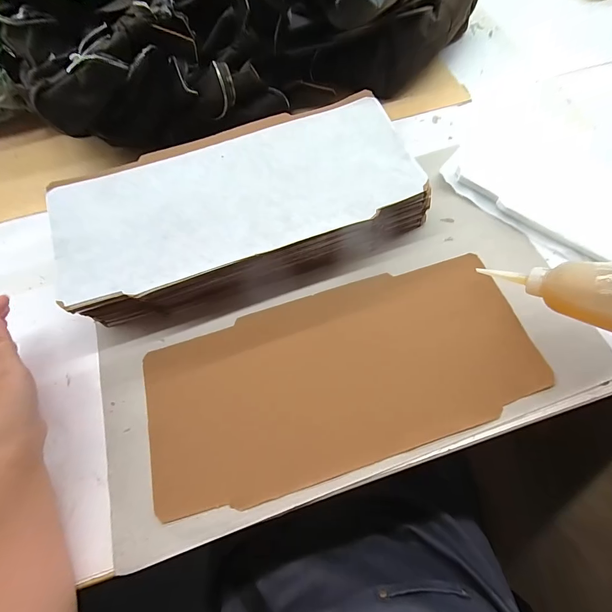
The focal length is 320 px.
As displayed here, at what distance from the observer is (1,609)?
248mm

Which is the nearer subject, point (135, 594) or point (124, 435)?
point (124, 435)

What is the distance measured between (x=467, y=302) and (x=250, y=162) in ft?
1.04

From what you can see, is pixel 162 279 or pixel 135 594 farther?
pixel 135 594

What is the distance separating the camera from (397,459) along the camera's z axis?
32.5 centimetres

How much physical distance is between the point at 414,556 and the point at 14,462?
1.430 ft

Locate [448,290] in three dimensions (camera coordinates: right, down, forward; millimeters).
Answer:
(175, -19, 396)

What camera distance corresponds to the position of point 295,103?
529 millimetres

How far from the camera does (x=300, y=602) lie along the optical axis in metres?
0.35

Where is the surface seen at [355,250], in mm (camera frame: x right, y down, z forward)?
(64, -72, 417)

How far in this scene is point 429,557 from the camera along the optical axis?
0.39 meters

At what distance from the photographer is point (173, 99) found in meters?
0.44

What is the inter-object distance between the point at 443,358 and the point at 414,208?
0.19m

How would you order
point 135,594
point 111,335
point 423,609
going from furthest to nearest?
1. point 135,594
2. point 111,335
3. point 423,609

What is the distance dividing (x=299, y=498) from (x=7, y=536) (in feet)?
0.80

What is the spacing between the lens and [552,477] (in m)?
0.60

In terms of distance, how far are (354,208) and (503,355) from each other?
0.24 m

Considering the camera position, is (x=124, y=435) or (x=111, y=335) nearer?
(x=124, y=435)

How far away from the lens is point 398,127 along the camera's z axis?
50.1 cm

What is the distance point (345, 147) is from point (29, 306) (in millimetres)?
444

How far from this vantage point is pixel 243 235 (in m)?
0.36

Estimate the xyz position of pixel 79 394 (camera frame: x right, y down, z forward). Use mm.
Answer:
(-253, 99, 360)

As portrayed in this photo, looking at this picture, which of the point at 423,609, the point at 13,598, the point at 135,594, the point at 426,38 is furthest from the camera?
the point at 135,594
